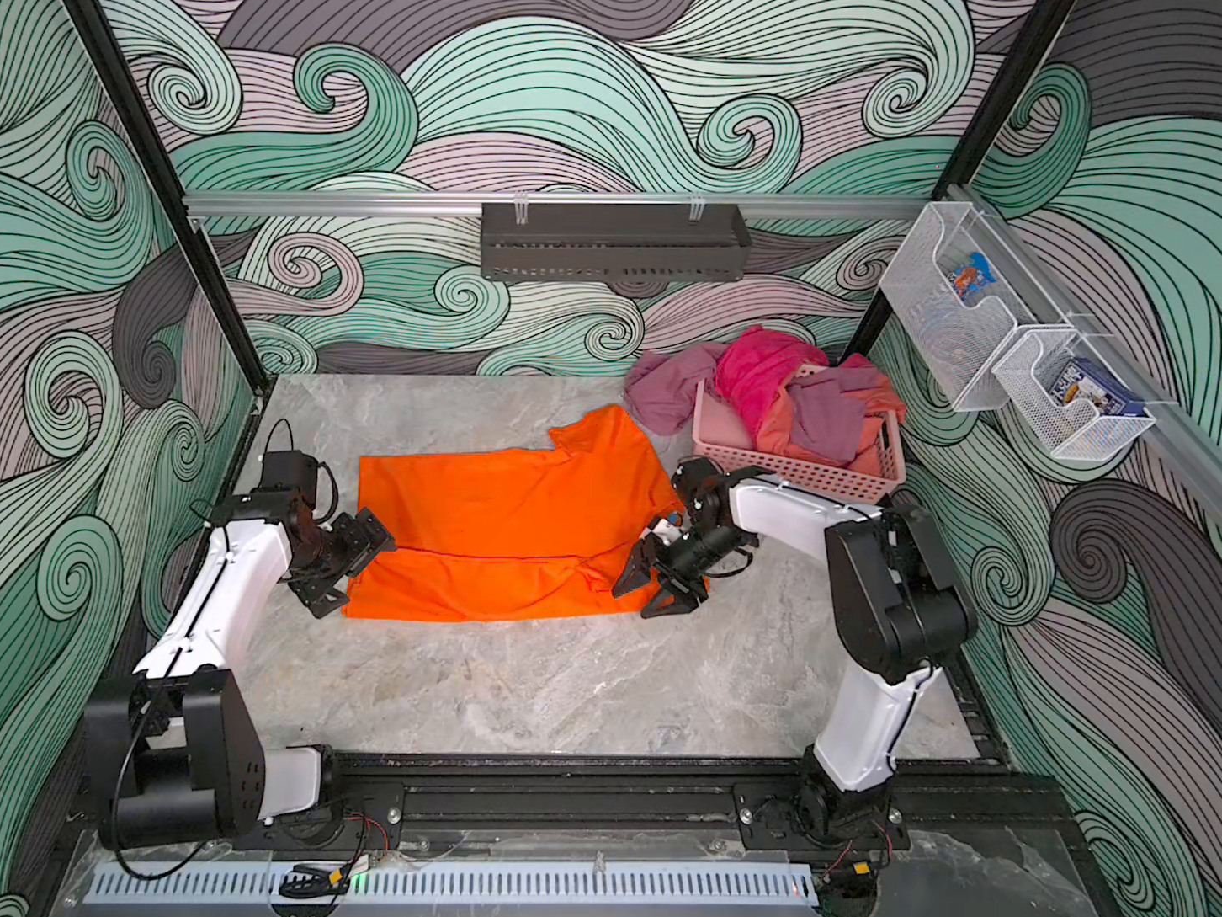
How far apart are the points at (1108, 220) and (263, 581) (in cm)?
99.4
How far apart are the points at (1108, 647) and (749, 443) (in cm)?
52.8
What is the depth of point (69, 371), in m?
0.757
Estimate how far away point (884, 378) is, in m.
1.123
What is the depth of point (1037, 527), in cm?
80.7
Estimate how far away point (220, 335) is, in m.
1.137
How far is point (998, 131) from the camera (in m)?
0.865
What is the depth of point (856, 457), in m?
1.055
